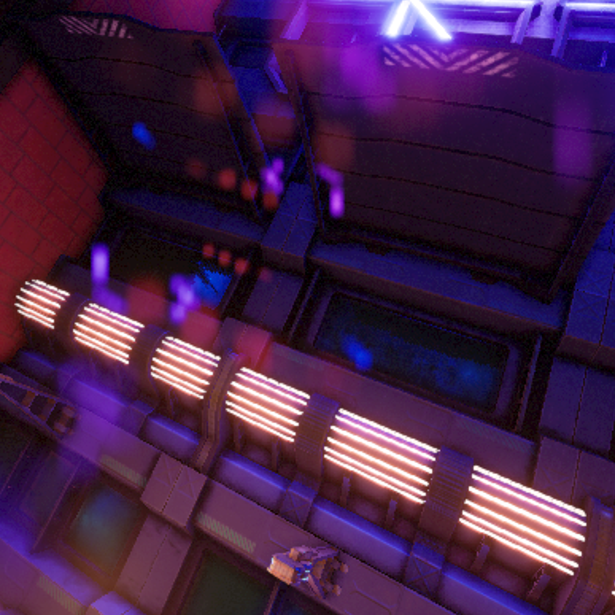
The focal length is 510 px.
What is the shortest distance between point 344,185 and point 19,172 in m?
5.96

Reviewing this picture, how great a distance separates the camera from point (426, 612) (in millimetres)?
7377

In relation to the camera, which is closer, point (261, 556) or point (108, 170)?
point (261, 556)

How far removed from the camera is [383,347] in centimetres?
936

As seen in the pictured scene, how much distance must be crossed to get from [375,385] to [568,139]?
4.40 m

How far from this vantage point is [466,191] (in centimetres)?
736

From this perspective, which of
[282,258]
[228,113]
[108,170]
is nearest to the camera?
[228,113]

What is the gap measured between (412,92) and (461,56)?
833 mm

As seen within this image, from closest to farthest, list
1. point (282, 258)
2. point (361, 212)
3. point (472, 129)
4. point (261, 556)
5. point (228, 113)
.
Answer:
point (472, 129) → point (228, 113) → point (261, 556) → point (361, 212) → point (282, 258)

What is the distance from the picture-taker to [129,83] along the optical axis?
7728mm

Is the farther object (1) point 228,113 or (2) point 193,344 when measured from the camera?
(2) point 193,344

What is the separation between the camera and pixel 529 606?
763 centimetres

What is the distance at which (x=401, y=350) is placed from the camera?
366 inches

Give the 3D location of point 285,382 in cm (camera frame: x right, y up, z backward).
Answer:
(-43, -116, -867)

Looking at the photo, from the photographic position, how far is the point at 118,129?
370 inches

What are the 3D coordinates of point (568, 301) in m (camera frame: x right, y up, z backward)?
(3.86, 0.19, -8.44)

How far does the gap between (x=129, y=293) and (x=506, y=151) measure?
7035mm

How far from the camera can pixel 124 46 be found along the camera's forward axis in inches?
268

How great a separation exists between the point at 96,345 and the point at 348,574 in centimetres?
538

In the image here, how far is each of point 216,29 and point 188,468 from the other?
10.9 m

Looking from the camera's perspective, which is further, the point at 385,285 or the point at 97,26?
the point at 385,285

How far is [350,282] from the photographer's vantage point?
9.48 meters

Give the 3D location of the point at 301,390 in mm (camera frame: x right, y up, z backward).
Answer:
(-169, -1269, -8585)
